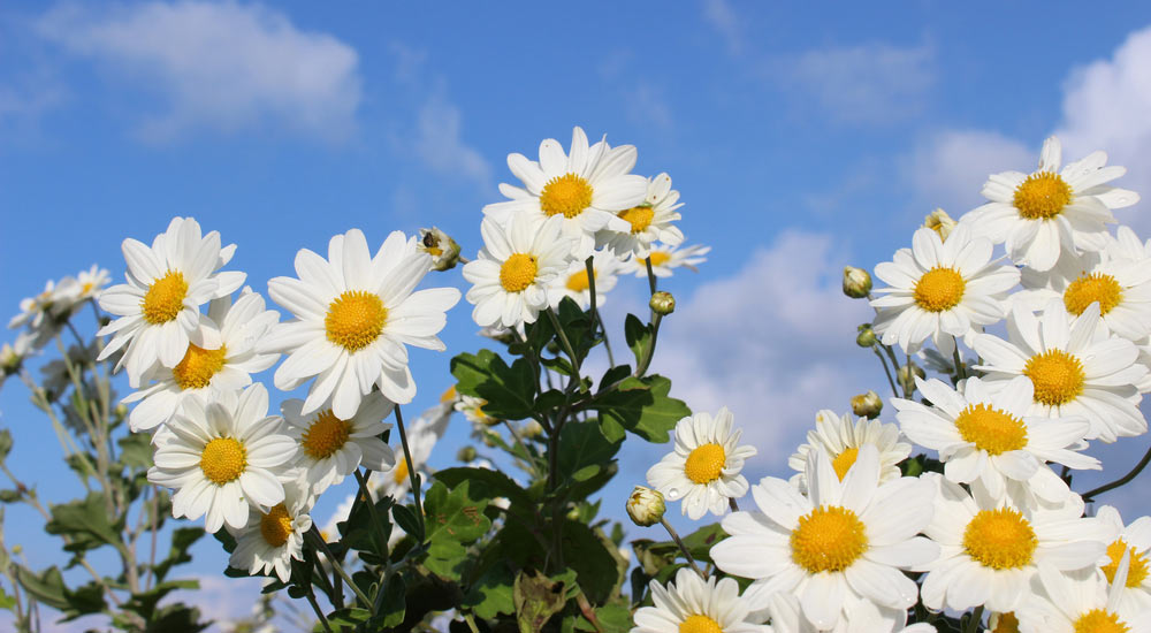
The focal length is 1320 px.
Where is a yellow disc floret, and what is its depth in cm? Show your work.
Location: (1000, 539)
Edges: (963, 532), (1037, 546)
Apparent span = sqrt((1037 - 963)^2 + (546 - 532)^2) = 75 px
Actual span: about 1.8 cm
Distance = focal length * actual span / apparent span = 1320 * 1.8 / 75 = 31.7 cm
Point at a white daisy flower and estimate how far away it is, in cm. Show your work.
Location: (995, 439)
Edges: (891, 399), (1098, 468)
Apparent span = sqrt((1098 - 891)^2 + (468 - 399)^2) = 218 px
Actual span: about 5.6 cm
Distance = focal length * actual span / apparent span = 1320 * 5.6 / 218 = 33.9 cm
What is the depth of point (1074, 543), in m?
0.321
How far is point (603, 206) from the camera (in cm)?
39.4
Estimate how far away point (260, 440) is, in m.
0.365
